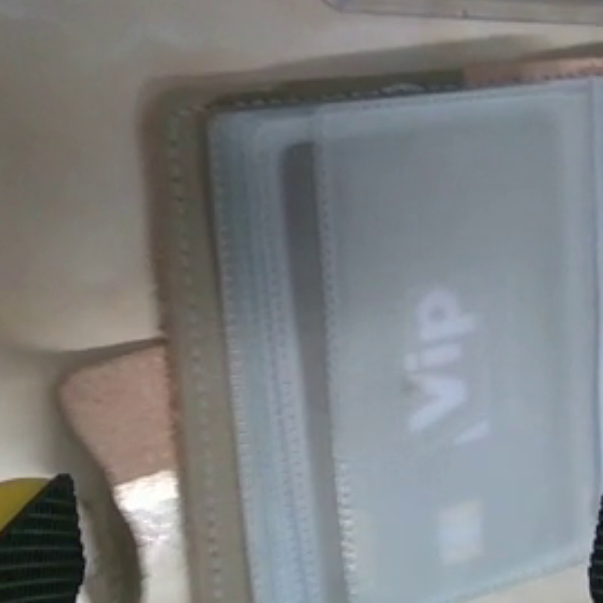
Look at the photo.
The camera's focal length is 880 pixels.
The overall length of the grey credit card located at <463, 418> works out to 4 in.
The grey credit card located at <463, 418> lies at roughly 6 in from the camera.
